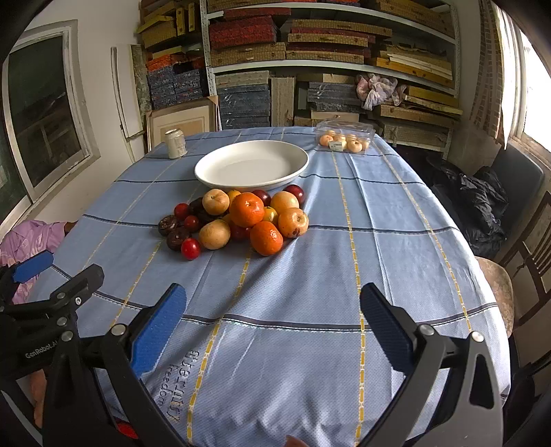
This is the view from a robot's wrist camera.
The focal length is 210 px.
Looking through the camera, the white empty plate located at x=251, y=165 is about 0.504 metres away.
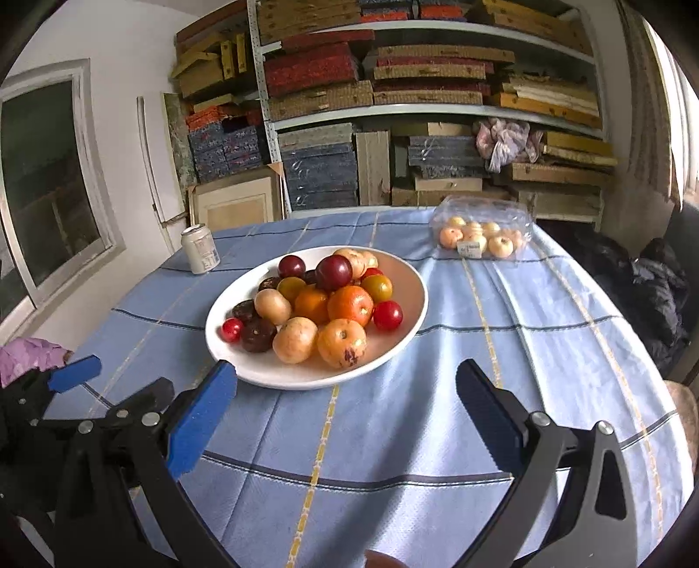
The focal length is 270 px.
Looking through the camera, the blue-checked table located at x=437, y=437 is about 0.176 metres away.
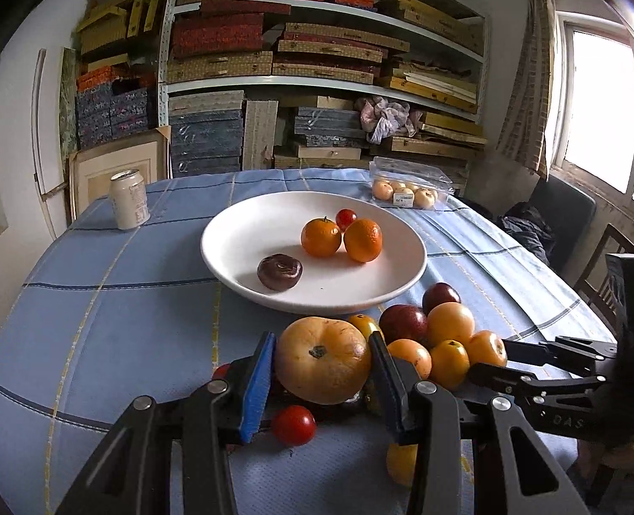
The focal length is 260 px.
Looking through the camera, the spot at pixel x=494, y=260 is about 0.350 metres away.
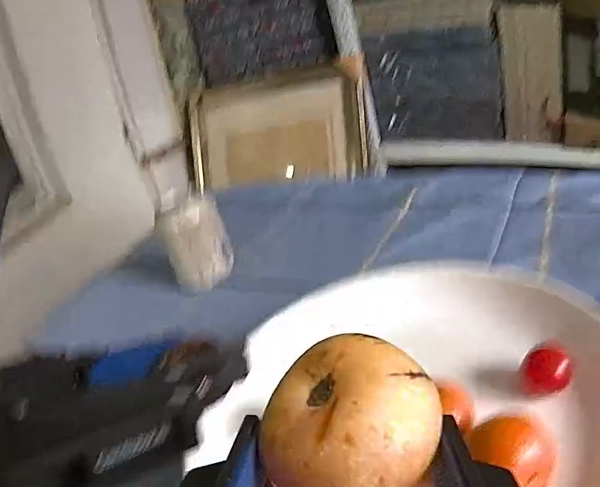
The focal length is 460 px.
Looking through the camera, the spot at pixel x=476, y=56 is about 1.127 metres away.
